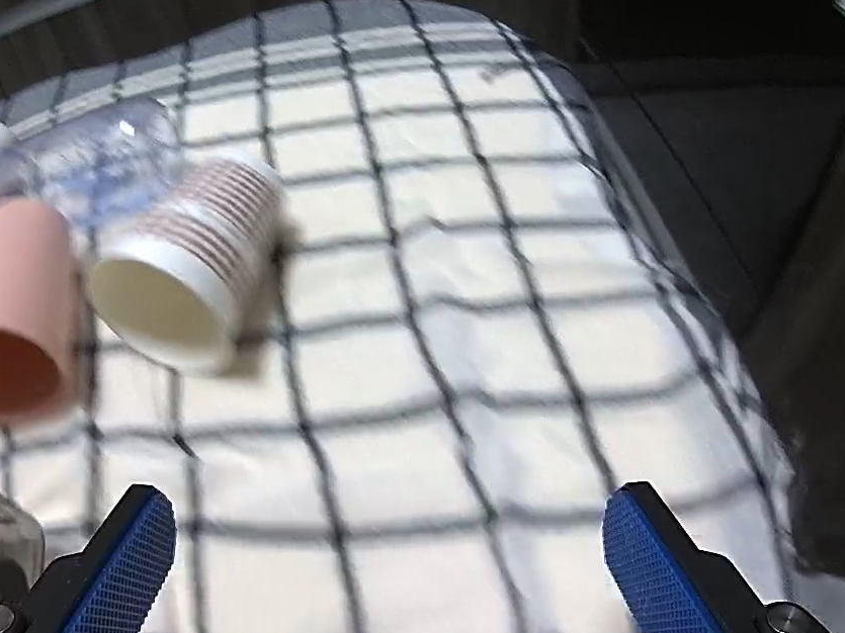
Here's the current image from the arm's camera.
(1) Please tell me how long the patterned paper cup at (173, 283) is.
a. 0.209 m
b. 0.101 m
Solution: b. 0.101 m
